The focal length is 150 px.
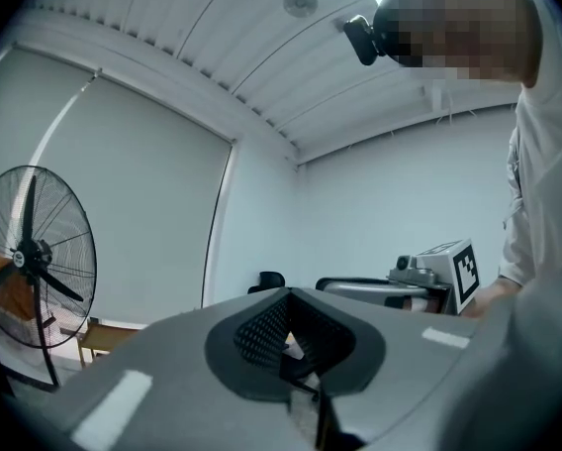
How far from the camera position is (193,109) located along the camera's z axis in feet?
3.70

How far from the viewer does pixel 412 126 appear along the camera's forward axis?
1166 mm

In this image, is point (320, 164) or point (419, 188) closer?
point (419, 188)

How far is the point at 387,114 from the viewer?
1239mm

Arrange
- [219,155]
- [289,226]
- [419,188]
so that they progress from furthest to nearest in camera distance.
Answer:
[289,226] > [219,155] > [419,188]

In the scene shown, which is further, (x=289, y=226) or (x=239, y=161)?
(x=289, y=226)

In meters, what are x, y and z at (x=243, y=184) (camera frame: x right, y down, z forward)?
(-0.374, -0.404, 1.444)

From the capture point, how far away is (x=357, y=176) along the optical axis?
158.6 cm

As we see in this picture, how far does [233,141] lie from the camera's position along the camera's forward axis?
156.5cm

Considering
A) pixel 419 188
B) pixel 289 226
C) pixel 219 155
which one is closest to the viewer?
pixel 419 188

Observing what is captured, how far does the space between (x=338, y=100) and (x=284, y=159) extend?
1.03 m

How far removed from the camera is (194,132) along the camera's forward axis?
124.4 centimetres

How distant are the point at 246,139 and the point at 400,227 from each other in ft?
6.08

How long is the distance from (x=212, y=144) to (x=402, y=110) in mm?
2185

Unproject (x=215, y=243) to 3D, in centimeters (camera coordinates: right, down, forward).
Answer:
(-57.5, 16.0, 125.8)

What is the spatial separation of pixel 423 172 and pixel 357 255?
109.5cm

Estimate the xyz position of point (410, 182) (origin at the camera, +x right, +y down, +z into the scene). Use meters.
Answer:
(1.294, -0.409, 1.169)

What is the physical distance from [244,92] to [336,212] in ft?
5.60

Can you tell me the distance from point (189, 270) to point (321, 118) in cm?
211.0

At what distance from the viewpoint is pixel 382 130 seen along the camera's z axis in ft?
4.28

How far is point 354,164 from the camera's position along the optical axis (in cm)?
163.5

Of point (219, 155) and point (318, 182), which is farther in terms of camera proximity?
point (318, 182)

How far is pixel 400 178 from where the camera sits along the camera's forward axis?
1.25 meters
